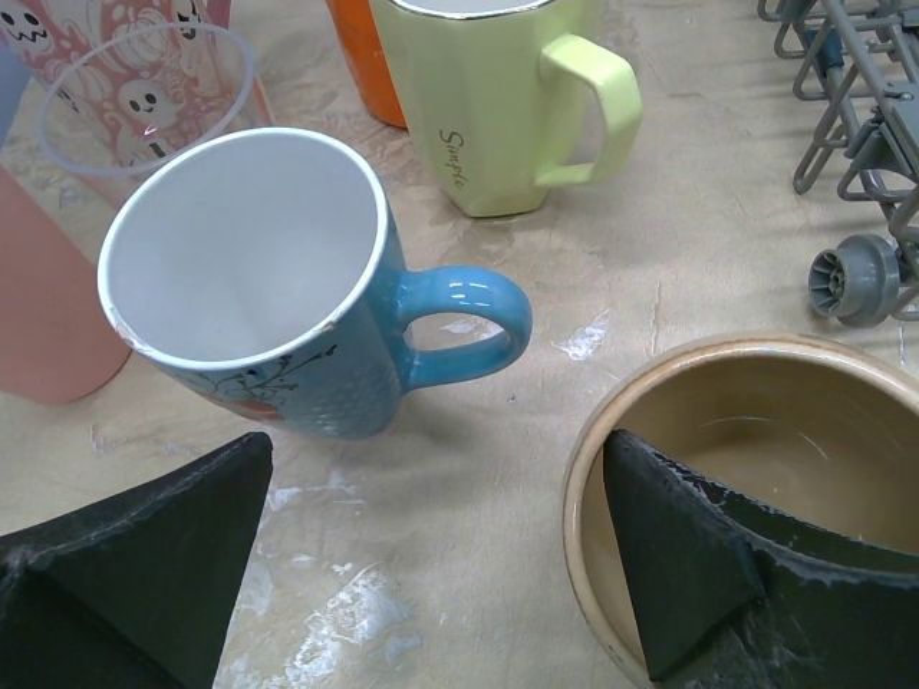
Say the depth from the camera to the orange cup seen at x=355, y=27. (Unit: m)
around 0.261 metres

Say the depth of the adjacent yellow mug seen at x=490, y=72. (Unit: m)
around 0.189 metres

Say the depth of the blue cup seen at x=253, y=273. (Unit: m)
around 0.206 metres

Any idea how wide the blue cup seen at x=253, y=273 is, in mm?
around 72 millimetres

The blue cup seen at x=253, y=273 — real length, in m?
around 0.109 metres

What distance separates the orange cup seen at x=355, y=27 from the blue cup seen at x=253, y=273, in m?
around 0.137 metres

